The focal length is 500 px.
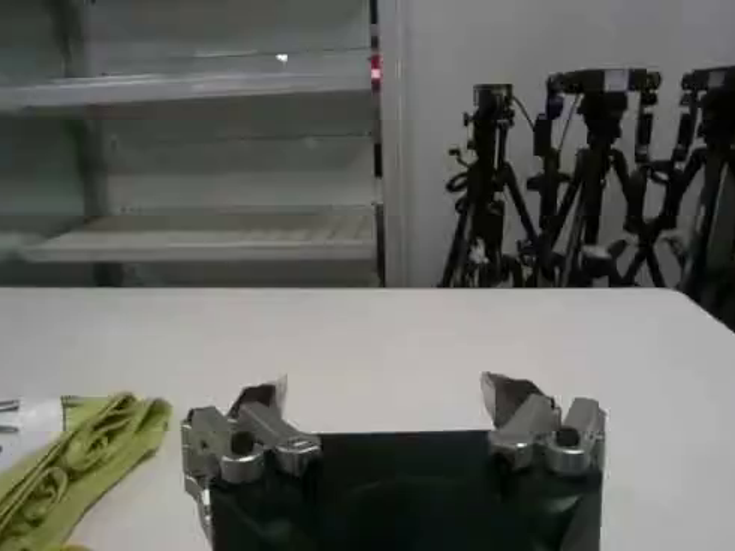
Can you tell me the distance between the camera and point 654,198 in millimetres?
1421

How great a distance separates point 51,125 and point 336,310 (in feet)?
4.247

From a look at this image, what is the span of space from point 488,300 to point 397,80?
1018 mm

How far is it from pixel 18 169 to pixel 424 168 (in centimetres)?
120.5

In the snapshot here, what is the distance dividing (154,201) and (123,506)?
136.6cm

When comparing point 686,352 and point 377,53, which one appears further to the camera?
point 377,53

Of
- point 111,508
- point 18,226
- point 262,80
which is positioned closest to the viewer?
point 111,508

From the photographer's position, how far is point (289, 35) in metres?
1.387

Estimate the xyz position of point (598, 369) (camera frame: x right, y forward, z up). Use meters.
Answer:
(0.218, 0.461, -0.088)

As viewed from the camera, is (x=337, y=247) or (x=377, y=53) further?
(x=337, y=247)

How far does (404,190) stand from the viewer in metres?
1.503

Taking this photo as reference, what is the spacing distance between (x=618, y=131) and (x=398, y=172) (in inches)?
22.41

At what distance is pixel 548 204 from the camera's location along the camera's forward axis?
3.836 feet

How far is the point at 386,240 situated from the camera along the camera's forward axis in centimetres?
100.4

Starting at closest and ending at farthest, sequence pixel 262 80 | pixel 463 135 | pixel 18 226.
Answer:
1. pixel 262 80
2. pixel 18 226
3. pixel 463 135

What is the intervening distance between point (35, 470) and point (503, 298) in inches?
20.08

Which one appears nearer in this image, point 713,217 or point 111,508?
point 111,508

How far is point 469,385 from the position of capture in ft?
1.461

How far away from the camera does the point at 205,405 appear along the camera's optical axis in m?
0.435

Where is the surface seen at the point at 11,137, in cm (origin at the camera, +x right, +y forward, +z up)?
(-102.9, 144.7, 39.9)

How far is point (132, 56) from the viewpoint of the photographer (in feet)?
4.737

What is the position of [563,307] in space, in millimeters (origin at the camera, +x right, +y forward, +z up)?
(240, 599, -39)

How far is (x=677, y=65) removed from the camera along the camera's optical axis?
1442 mm
